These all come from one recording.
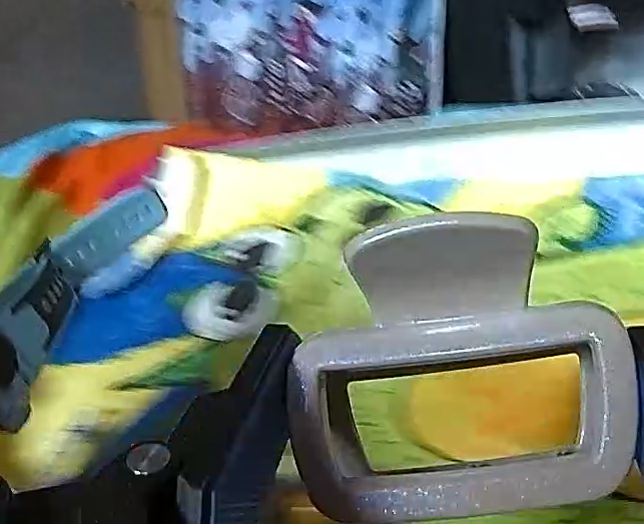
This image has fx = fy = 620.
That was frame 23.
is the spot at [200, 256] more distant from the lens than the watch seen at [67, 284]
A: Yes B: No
A
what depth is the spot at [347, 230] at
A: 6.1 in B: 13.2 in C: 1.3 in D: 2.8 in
B
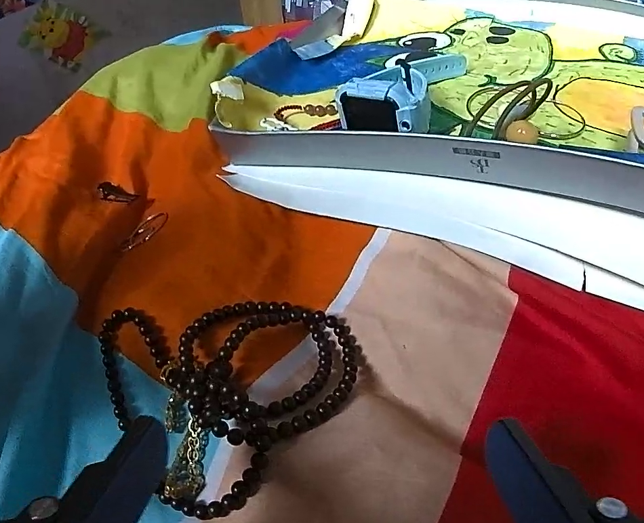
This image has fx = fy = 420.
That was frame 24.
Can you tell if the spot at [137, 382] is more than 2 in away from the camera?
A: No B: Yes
B
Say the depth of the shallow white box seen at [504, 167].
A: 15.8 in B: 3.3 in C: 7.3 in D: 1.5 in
C
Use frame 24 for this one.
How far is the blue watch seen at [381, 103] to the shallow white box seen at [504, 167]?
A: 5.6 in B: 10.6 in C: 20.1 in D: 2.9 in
D
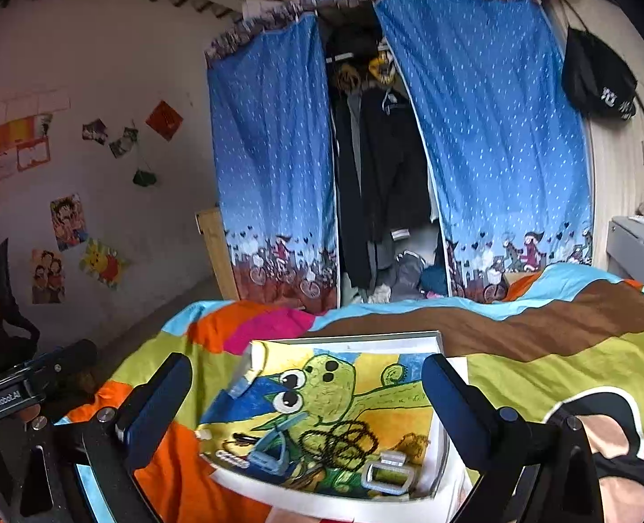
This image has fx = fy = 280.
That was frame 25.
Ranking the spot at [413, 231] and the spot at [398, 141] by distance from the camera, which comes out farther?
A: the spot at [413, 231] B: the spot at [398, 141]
A
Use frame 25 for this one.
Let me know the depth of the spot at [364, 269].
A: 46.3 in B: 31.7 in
A
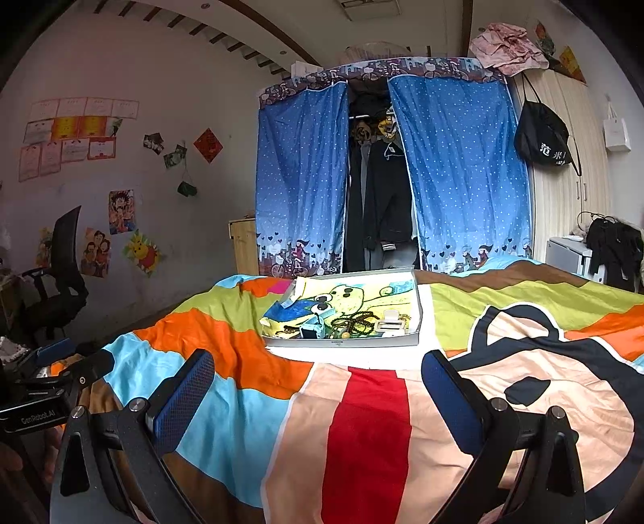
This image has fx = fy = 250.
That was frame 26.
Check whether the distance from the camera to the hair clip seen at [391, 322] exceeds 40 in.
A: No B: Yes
A
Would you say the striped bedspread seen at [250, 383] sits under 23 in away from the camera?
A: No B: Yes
B
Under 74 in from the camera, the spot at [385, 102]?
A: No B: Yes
B
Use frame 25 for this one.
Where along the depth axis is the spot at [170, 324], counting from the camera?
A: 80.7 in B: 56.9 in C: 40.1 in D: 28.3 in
D
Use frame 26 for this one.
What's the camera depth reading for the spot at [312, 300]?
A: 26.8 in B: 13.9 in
A
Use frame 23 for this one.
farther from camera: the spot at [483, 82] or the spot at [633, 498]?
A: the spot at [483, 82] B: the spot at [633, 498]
A
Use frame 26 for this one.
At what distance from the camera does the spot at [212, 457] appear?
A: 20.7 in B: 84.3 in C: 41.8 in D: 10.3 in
D
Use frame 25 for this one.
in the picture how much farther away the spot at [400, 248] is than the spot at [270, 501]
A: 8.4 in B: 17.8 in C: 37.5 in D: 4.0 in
C
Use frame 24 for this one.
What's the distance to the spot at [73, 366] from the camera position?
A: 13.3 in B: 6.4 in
B
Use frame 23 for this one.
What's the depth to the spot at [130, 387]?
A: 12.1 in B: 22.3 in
A
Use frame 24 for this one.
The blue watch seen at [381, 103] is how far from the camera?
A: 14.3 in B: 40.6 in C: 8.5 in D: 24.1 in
C
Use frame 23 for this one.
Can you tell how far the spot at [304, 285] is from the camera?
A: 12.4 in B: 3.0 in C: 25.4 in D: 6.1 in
A
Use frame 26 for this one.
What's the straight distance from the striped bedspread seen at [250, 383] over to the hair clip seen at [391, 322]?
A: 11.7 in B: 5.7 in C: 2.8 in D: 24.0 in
A
